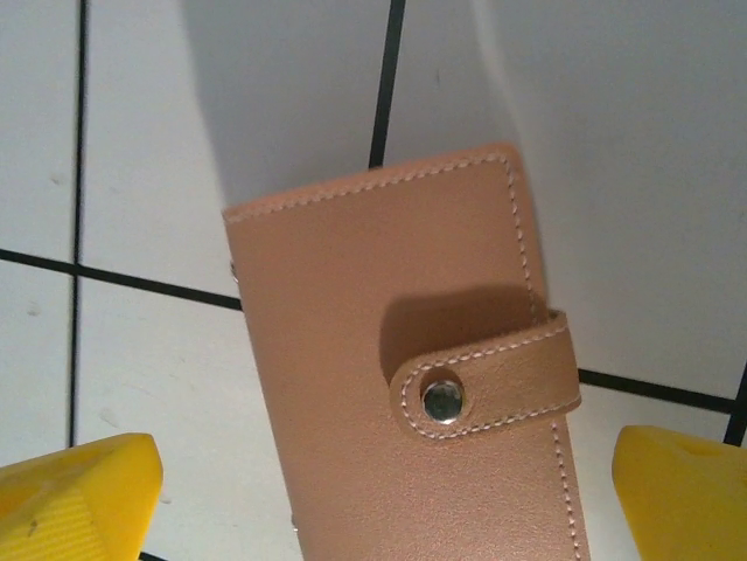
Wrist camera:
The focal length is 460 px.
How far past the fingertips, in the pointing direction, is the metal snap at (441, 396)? 0.4 in
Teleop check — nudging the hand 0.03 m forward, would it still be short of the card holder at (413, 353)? nope
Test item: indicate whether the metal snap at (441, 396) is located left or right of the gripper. right
